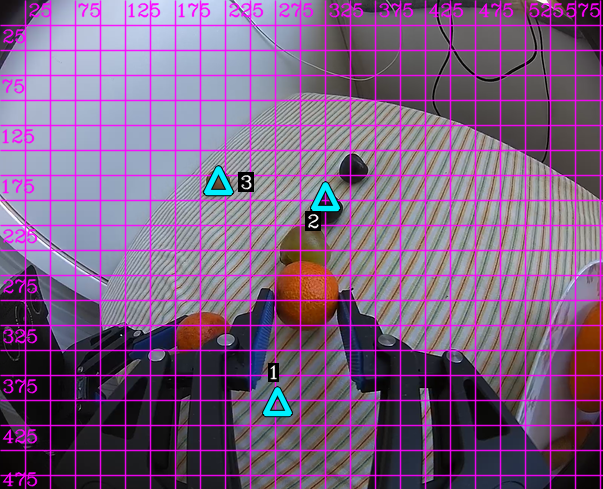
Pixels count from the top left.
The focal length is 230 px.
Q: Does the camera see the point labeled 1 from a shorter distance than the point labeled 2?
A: Yes
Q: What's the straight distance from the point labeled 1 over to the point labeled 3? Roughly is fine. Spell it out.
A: Two hundred ten millimetres
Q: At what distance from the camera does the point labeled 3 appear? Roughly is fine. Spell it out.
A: Two hundred thirty millimetres
